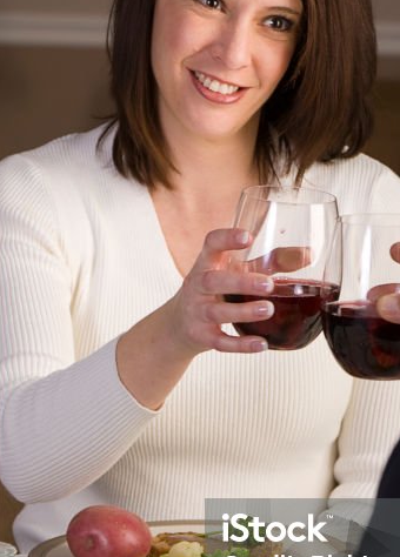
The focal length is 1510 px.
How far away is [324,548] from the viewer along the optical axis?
4.44 ft

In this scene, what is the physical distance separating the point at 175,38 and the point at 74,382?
497 millimetres

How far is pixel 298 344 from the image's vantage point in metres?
1.32

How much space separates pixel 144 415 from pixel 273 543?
242 millimetres

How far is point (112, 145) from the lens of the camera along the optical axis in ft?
6.75

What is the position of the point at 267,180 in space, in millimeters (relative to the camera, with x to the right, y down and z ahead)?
(92, -134, 2066)

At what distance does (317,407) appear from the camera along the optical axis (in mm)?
1959

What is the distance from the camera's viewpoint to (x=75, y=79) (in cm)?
479

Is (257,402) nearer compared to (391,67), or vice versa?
(257,402)

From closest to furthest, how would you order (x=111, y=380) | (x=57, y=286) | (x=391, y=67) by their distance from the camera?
1. (x=111, y=380)
2. (x=57, y=286)
3. (x=391, y=67)

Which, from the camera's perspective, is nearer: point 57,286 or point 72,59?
point 57,286

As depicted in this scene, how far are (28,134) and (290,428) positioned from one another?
3022mm

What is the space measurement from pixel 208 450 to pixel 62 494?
246 mm

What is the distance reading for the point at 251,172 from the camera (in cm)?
206

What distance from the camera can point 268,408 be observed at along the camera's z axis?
1.94 m

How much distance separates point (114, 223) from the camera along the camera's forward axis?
6.51 feet

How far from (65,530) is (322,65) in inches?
26.6

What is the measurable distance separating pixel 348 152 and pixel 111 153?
1.10ft

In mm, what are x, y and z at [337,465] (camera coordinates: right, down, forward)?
(182, 250, 2001)

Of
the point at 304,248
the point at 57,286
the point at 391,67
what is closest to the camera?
the point at 304,248

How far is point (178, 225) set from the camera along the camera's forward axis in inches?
79.6

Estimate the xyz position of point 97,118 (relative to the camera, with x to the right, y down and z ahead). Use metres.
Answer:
(-0.15, -0.23, 2.20)
